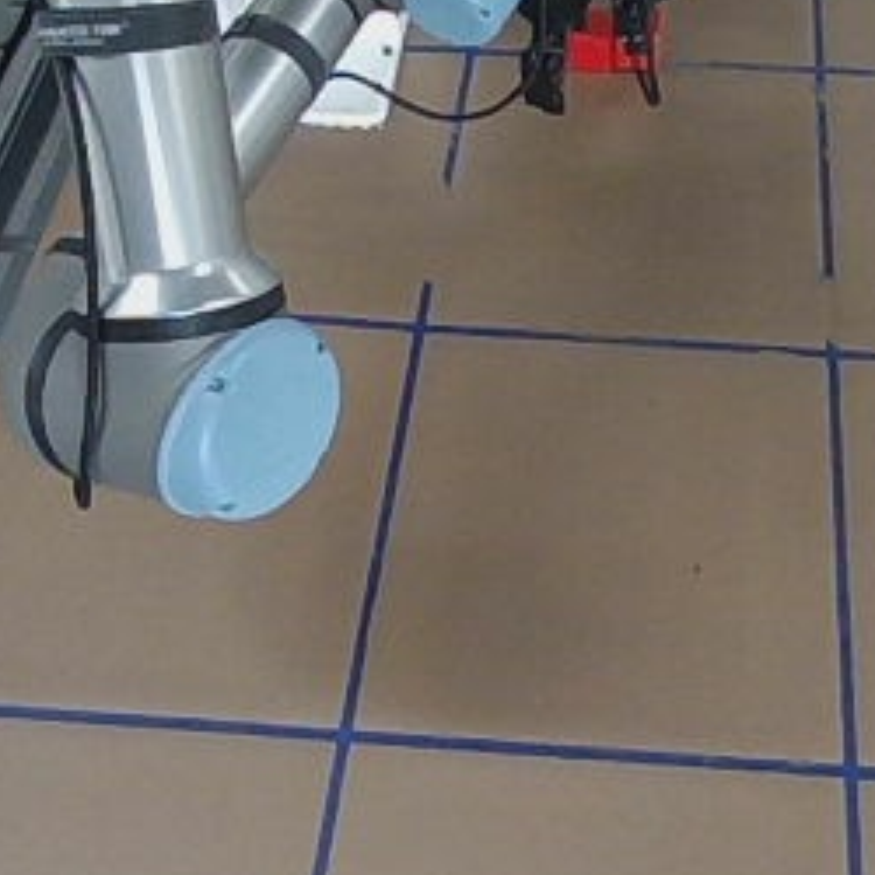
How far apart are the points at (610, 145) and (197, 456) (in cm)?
80.1
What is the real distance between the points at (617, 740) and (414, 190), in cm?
62.2
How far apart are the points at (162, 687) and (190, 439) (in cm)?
44.4
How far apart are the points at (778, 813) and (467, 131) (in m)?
0.783
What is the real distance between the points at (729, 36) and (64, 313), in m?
0.945
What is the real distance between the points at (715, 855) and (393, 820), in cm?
24.5
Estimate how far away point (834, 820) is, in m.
0.983
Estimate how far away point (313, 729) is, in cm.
102.9
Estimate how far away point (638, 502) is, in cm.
114.1
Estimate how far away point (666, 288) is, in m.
1.281
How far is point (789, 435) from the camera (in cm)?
118.5
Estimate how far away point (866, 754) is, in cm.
101.4
